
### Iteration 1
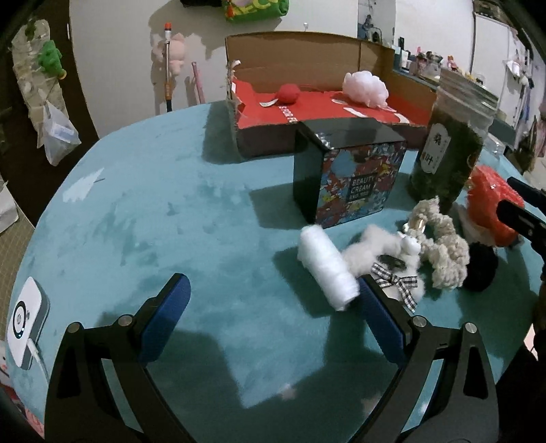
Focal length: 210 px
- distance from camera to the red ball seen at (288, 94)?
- 310 mm

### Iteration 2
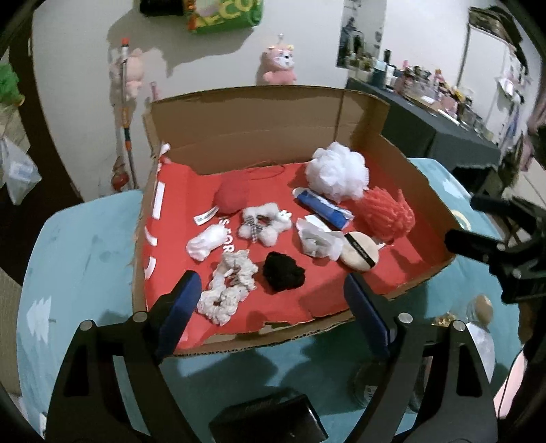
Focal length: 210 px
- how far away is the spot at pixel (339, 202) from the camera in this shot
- 295 mm
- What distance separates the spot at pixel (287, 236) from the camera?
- 253 mm
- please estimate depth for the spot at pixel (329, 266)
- 229 mm
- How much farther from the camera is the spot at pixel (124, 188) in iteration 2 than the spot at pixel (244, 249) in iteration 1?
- 928 mm
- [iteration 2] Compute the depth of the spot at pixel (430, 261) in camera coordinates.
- 229 mm
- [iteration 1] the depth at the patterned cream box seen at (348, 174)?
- 117 mm
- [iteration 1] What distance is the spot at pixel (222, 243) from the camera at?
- 144 mm
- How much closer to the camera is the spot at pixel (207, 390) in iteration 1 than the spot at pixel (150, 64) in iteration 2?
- 605 mm
